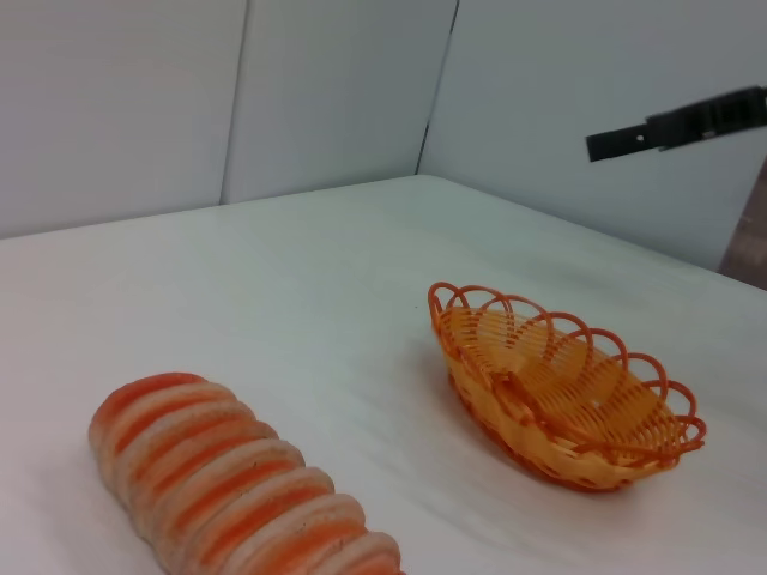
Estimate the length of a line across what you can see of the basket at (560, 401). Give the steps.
Physical size ≈ 13.7 cm
Edges: (435, 334), (680, 456)
Size in the image = √((680 - 435)² + (456 - 334)²) = 274 px
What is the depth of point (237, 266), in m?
0.516
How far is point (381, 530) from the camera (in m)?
0.298
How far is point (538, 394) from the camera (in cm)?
42.8
